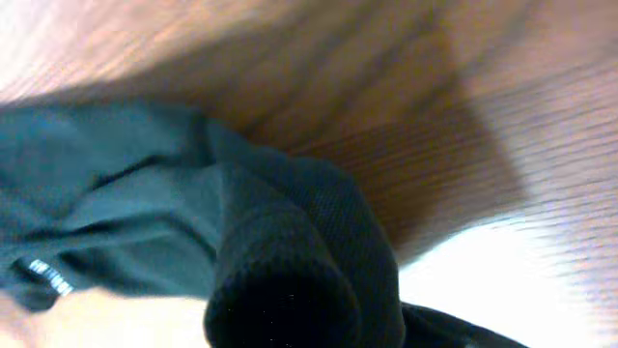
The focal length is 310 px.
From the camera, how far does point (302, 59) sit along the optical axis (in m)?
0.144

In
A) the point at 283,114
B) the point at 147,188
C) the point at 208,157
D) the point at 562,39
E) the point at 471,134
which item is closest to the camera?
the point at 562,39

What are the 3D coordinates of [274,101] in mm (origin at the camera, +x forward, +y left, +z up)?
(159, 16, 36)

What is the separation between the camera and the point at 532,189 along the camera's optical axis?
5.04 inches

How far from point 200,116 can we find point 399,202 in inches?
4.68

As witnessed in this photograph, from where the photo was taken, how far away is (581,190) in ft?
0.397

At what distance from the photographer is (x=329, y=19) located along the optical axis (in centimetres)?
13.3

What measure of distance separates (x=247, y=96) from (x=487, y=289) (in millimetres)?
155

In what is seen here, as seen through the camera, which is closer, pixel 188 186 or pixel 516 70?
pixel 516 70

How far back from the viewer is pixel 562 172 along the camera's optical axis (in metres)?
0.121

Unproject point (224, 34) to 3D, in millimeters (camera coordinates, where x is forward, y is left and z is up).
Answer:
(155, 41, 69)

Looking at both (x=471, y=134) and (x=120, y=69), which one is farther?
(x=120, y=69)

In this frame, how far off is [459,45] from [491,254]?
0.095 metres

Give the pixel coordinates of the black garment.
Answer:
[280,252]

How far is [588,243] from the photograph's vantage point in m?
0.127

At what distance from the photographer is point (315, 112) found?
152mm

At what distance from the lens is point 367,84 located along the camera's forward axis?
13.7 centimetres

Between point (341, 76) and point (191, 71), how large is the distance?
86 mm
